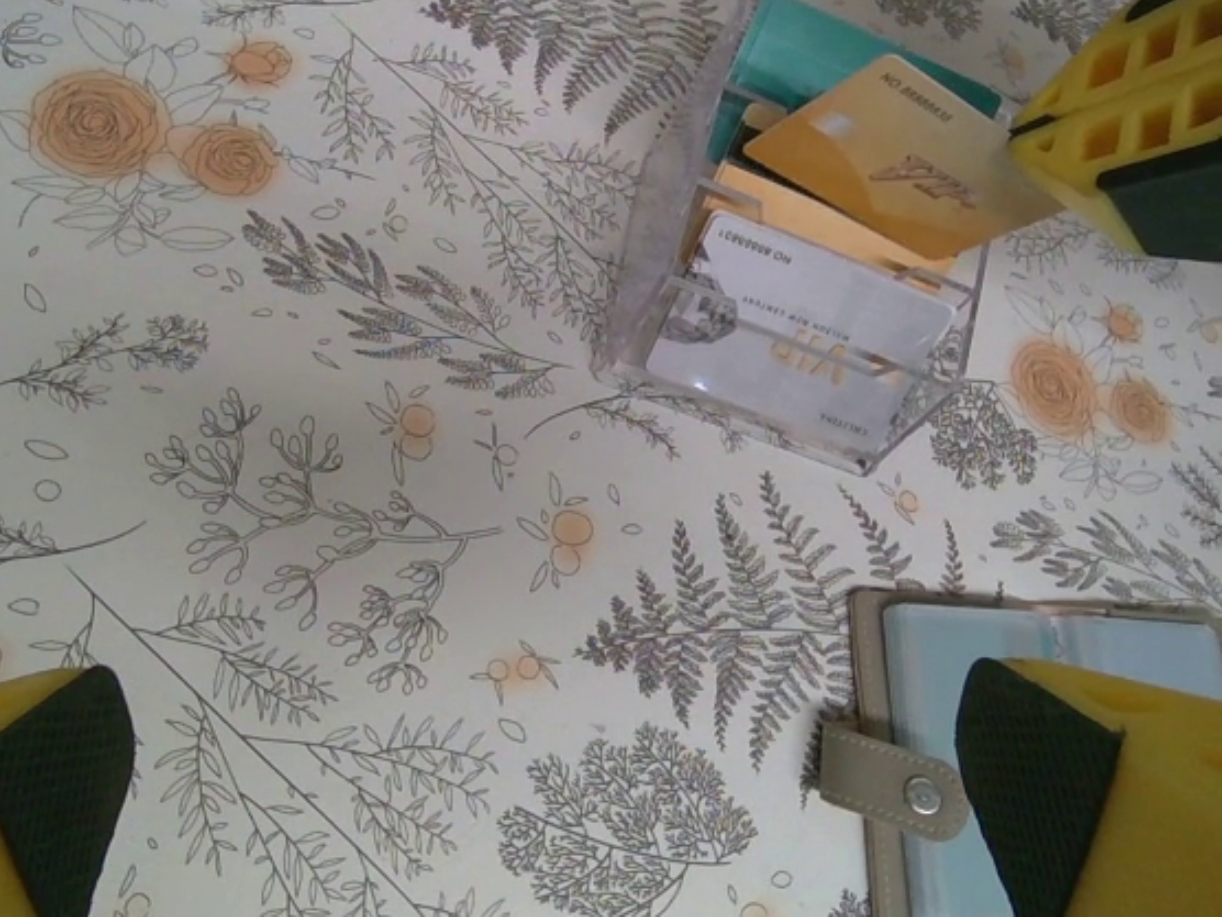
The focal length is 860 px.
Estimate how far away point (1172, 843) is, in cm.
6.3
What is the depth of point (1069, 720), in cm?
7.4
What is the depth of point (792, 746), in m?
0.260
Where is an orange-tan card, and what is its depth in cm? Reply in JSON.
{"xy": [886, 146], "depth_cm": 24.5}
